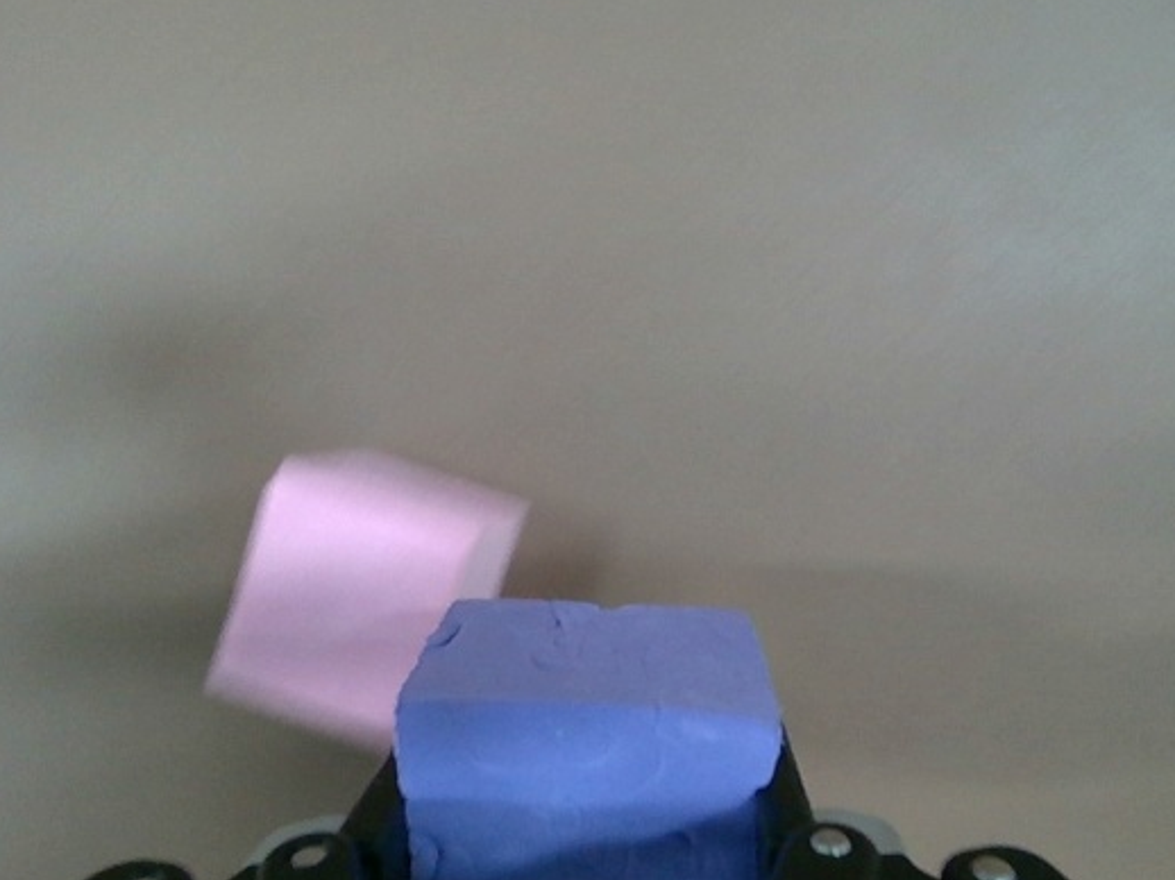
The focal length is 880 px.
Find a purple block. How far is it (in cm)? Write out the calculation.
Position in the image: (588, 751)
Opposite edges: (402, 790), (758, 790)
Size in pixels = 758 - 402 = 356 px
Real size ≈ 5.3 cm
Distance from the camera = focal length * real size / size in pixels = 880 * 5.3 / 356 = 13.1 cm
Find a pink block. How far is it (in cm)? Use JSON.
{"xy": [366, 543], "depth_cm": 23.5}
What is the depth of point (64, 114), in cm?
30.1
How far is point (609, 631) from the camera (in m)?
0.167
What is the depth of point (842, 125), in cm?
27.7
